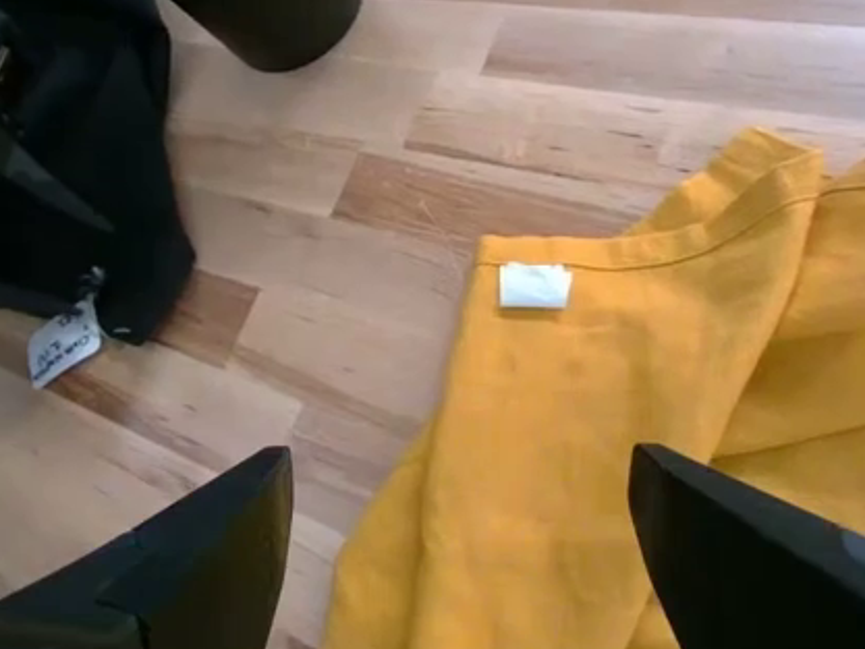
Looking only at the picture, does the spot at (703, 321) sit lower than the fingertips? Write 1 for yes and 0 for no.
0
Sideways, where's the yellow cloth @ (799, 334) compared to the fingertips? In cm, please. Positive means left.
-11.9
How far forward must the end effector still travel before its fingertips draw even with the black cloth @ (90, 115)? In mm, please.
326
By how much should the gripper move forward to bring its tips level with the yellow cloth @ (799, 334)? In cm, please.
11.2
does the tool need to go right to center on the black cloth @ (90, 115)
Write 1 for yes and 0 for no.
0
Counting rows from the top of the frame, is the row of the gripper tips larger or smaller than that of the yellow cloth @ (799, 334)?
larger
